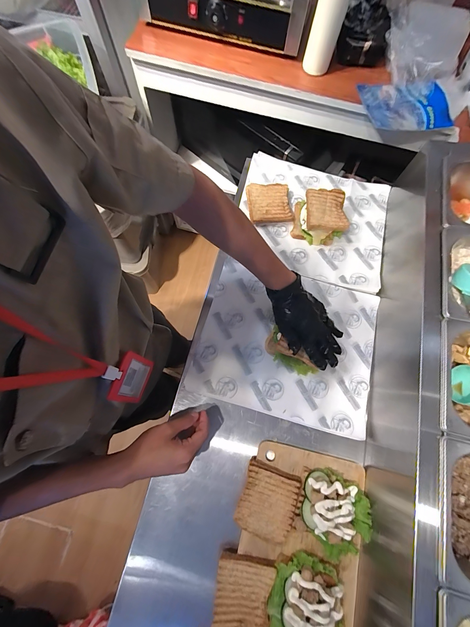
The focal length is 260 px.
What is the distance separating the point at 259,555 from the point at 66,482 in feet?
1.07

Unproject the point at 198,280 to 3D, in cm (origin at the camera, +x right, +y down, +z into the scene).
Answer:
(-20.6, -18.8, 148.0)

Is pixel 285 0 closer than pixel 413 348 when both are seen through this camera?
No

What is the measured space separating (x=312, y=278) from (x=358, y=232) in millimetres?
174

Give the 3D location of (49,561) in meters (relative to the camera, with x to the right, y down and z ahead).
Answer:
(-0.816, 1.087, 1.155)

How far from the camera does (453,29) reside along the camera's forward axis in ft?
2.03

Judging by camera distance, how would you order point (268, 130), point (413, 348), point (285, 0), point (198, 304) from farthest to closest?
point (198, 304) → point (268, 130) → point (285, 0) → point (413, 348)

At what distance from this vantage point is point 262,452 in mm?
477

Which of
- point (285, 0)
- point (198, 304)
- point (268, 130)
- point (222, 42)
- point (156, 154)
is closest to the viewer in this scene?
point (156, 154)

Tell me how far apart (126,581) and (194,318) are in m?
1.32

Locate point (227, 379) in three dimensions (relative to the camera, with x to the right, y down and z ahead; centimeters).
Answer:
(-1.5, 13.2, 52.5)

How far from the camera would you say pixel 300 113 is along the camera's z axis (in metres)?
0.74

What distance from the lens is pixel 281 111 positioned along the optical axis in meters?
0.75

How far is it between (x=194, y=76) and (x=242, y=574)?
43.53 inches

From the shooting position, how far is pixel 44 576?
3.636ft

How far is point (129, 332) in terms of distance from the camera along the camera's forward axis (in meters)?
0.39

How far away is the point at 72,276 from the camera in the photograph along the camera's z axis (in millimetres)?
257

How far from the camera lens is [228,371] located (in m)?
0.53

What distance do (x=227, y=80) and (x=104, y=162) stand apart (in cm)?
69.5

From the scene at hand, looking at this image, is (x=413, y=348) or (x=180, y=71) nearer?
(x=413, y=348)

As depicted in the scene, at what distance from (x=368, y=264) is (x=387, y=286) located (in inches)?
2.57

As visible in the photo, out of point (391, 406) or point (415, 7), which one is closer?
point (391, 406)

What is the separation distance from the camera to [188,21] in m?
0.67
